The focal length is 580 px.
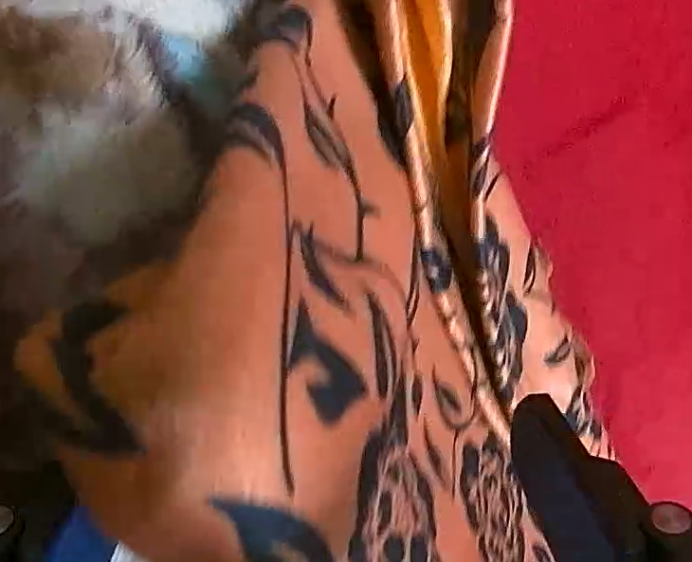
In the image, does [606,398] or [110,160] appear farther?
[606,398]

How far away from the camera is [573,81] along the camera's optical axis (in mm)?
377

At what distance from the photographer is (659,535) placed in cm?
7.4

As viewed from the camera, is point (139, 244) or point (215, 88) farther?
point (215, 88)

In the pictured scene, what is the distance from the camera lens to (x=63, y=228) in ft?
0.39

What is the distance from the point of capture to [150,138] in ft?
0.47

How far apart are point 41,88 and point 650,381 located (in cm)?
58.5

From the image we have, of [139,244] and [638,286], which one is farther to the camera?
[638,286]

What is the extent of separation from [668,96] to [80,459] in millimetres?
478

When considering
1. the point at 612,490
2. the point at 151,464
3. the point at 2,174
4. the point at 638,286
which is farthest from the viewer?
the point at 638,286

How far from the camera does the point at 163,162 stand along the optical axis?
0.479 ft

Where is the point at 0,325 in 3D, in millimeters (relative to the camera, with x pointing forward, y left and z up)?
(104, 71, -10)

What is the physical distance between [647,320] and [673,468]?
0.852 feet

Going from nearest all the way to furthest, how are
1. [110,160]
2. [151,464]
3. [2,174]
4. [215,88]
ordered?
[151,464] → [2,174] → [110,160] → [215,88]

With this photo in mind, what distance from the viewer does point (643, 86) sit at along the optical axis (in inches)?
15.46

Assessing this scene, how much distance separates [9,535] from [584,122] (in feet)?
1.40

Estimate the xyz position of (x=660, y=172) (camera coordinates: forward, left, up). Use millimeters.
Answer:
(431, -265, 87)

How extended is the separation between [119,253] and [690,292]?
1.746ft

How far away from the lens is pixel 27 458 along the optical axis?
4.07 inches

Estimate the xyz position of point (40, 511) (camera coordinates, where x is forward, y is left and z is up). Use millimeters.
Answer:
(78, 48, -38)

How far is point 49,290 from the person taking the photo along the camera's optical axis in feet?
0.38

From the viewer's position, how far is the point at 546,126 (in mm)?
389

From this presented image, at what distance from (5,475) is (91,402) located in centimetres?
5.1
